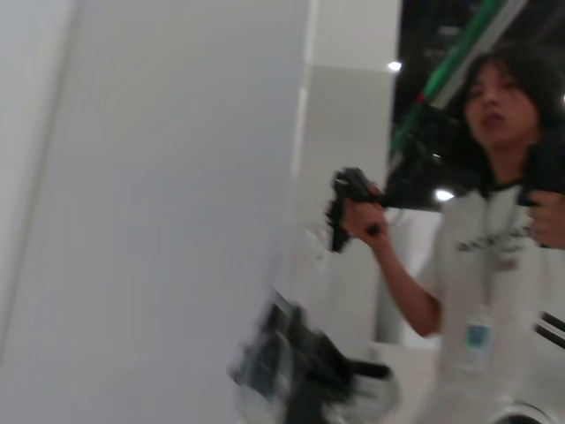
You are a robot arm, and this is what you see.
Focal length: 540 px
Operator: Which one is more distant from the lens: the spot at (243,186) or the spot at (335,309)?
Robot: The spot at (335,309)
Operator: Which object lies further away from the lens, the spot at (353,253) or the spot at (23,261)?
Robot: The spot at (353,253)
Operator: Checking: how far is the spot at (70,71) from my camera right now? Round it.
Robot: About 0.87 m
